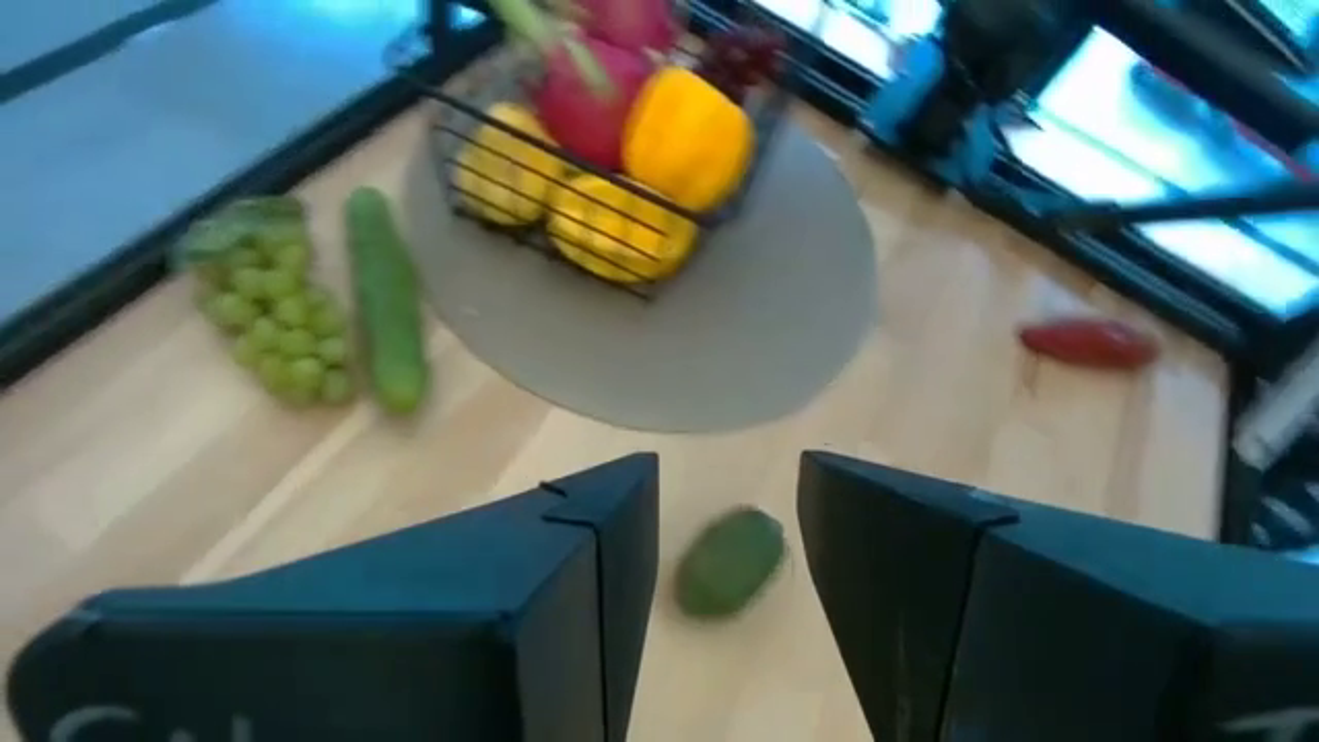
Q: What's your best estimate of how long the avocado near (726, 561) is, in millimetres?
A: Maybe 77 millimetres.
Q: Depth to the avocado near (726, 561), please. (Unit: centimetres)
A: Approximately 37.9 centimetres.
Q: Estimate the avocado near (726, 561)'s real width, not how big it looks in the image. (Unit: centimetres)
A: It's about 4.7 centimetres across.
